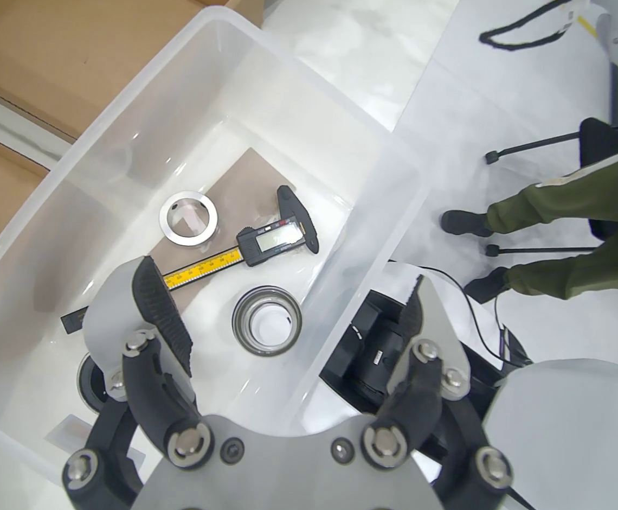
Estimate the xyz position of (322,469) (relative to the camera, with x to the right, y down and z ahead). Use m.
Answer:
(0.003, 0.047, 0.053)

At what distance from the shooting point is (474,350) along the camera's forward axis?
0.714 metres

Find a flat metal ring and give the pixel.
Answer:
[189,219]

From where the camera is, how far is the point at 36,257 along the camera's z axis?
14.4 cm

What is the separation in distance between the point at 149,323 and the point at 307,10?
0.378 meters

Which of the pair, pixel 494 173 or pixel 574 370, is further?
pixel 494 173

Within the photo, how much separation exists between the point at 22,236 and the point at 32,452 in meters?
0.121

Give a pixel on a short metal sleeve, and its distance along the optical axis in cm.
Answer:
[265,321], 14.6 cm

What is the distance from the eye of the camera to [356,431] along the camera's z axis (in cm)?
6.1

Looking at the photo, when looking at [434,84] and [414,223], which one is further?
[434,84]

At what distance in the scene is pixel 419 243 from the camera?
3.757 feet

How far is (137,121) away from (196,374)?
0.670 ft

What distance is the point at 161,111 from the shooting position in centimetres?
17.9

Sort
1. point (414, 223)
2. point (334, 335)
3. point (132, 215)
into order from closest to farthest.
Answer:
point (334, 335) → point (132, 215) → point (414, 223)

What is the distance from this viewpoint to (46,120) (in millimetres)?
216

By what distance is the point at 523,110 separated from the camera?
140.5 cm

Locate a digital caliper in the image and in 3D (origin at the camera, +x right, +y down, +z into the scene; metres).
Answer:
(249,248), at (-0.053, -0.006, 0.232)

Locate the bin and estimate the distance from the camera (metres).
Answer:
(315, 81), 0.182 metres

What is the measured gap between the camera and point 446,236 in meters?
1.183

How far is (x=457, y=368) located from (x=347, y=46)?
359mm

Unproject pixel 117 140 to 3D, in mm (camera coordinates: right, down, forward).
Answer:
(-119, -72, 154)
